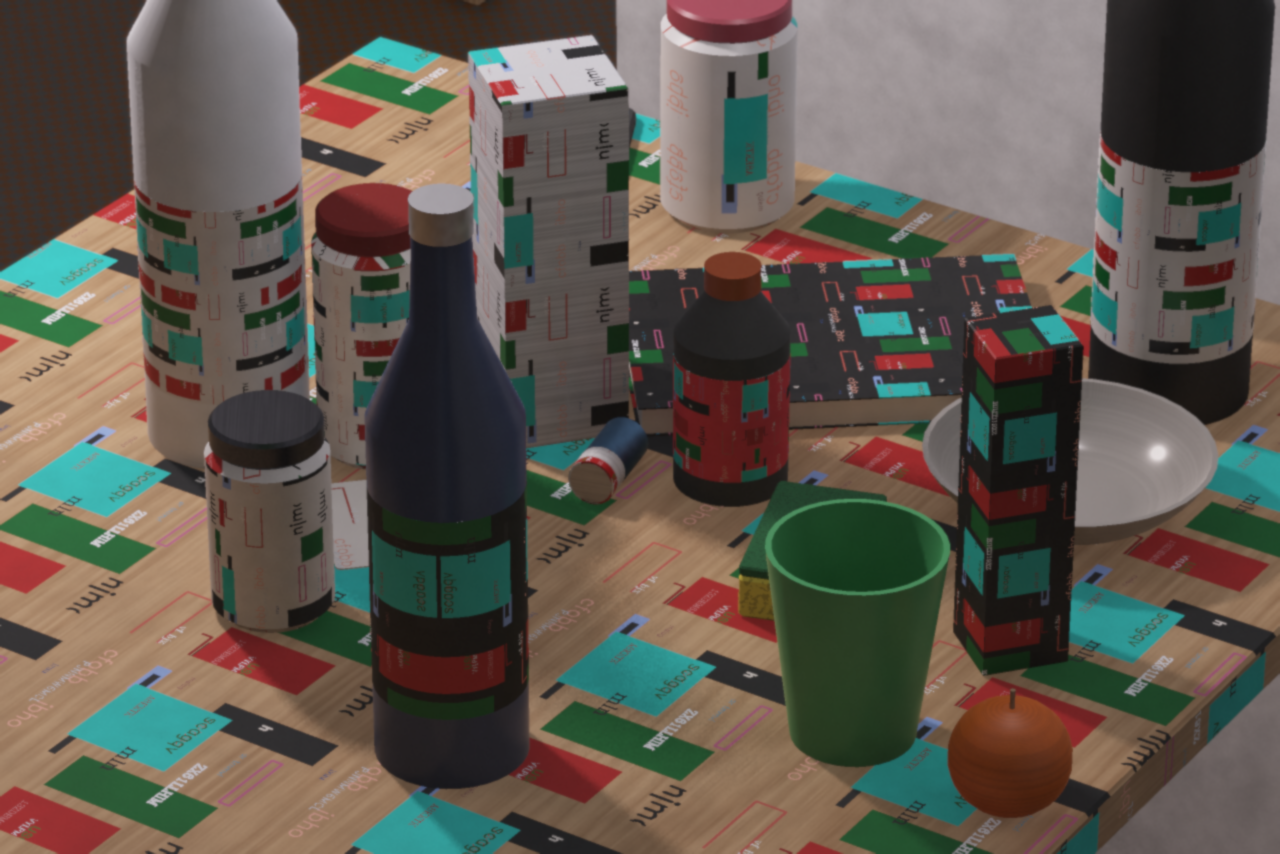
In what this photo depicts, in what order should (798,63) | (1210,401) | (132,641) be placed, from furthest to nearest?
1. (798,63)
2. (1210,401)
3. (132,641)

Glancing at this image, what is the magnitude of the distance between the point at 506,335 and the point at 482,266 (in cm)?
4.8

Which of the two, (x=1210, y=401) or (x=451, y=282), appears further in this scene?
(x=1210, y=401)

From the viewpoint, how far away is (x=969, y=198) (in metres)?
3.393

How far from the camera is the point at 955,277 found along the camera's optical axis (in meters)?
2.929

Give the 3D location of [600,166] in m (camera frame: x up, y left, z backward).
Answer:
(0.136, 0.021, -2.727)

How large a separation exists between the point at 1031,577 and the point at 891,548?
0.080 meters

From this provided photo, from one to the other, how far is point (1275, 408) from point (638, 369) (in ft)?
1.137

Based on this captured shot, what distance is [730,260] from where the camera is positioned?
271.3 centimetres

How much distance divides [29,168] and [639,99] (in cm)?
144.7

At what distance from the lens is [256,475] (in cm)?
258.9

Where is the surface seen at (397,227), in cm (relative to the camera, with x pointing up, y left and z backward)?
(10.3, 12.6, -271.0)

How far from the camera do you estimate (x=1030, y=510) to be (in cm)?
256.3

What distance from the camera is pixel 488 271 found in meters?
2.775

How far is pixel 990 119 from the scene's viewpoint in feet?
11.012

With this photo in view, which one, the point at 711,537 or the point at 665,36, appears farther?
the point at 665,36

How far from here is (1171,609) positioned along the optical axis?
2.659 meters
